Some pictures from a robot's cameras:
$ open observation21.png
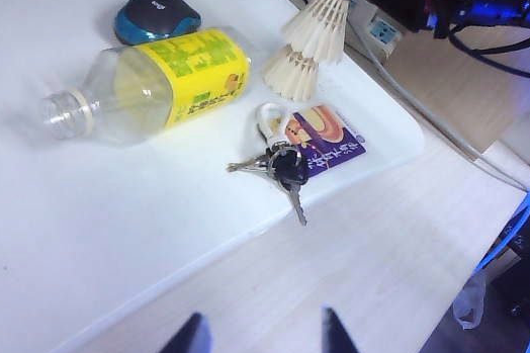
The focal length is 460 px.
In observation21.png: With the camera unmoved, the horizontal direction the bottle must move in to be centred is right.
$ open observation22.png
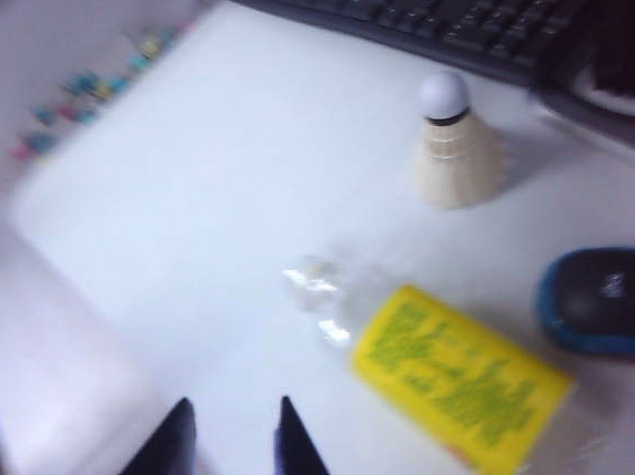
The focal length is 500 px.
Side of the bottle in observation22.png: right.
